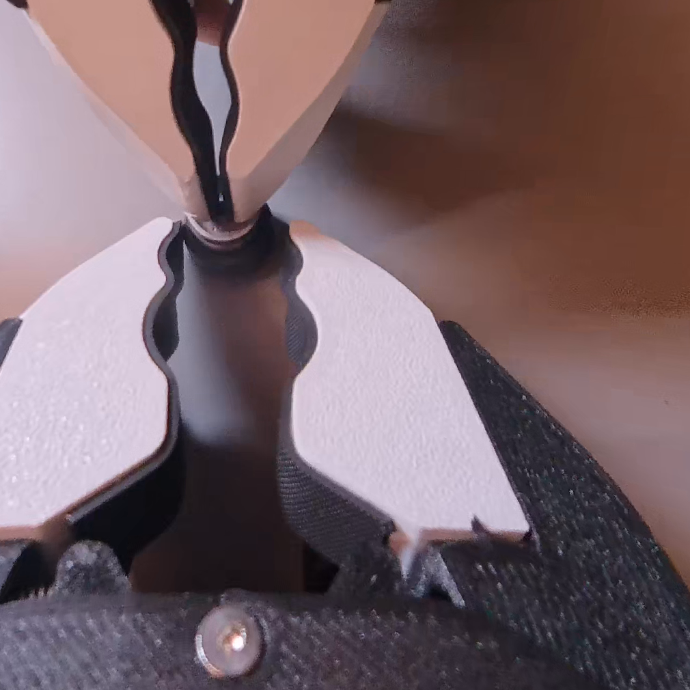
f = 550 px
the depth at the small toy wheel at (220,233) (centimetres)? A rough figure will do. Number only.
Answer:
13
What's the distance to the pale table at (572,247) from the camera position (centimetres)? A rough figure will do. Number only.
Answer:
16
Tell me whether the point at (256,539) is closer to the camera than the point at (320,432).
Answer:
no
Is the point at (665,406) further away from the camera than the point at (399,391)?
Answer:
yes
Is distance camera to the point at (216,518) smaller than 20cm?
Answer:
yes
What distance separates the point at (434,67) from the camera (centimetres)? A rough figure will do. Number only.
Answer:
16
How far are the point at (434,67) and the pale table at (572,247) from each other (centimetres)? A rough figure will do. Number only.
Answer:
6
